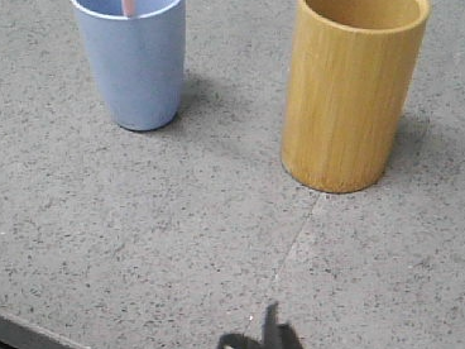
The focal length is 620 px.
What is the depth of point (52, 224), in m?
0.421
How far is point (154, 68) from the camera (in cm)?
43.9
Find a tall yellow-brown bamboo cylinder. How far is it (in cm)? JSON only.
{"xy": [362, 17], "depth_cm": 42.4}
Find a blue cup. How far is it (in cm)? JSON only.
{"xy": [134, 52], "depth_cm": 42.3}
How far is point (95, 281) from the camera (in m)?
0.390
